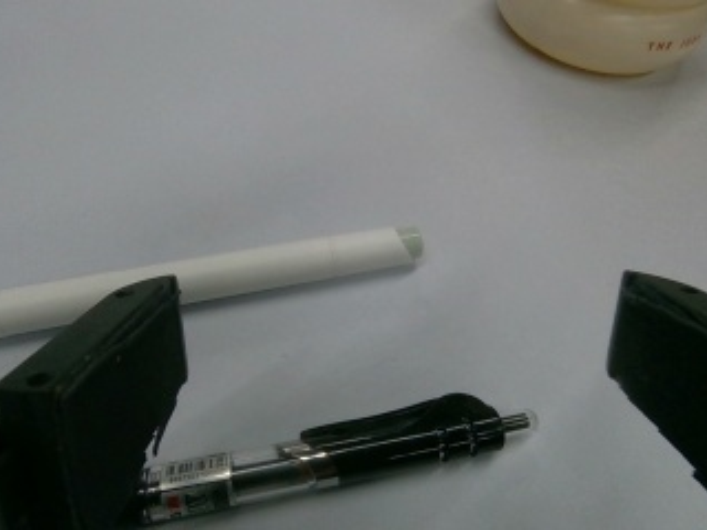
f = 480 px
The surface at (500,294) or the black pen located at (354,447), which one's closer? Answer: The black pen located at (354,447)
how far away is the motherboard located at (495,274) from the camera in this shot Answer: I don't see the motherboard anywhere in the frame.
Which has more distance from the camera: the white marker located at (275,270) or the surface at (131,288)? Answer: The white marker located at (275,270)
